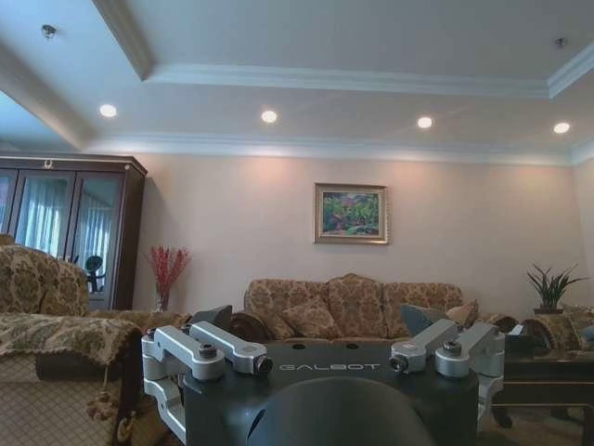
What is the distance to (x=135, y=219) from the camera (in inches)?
136.07

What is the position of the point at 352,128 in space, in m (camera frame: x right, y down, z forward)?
(0.538, -0.993, 3.614)

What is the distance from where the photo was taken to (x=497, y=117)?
334.8 centimetres

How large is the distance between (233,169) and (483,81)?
94.21 inches

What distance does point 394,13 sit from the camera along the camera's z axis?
2302 mm

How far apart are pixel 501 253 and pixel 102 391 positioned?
3.717 m

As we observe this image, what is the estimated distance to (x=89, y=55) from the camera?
255.4 centimetres

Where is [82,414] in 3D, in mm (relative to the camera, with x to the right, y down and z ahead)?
(-754, 649, 1269)

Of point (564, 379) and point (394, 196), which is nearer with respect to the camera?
point (564, 379)

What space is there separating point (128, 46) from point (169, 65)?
1.161 feet

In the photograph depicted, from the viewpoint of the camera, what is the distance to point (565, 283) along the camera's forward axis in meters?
3.315

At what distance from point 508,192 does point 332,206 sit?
189.2 centimetres

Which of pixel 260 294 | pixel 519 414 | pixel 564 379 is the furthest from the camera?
pixel 260 294

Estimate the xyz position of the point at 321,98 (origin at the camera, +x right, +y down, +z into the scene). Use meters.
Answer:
(0.200, -1.102, 3.069)

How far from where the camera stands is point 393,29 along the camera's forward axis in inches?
95.98

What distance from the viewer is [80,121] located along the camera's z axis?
3.496m

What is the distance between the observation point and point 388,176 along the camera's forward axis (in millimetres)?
3827

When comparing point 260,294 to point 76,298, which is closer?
point 76,298

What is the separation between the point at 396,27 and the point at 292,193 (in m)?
1.789

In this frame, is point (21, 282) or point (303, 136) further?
point (303, 136)

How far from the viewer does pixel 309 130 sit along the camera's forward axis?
3674 mm

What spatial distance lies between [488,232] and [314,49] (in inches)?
99.70

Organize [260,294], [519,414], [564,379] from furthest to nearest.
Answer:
[260,294], [519,414], [564,379]
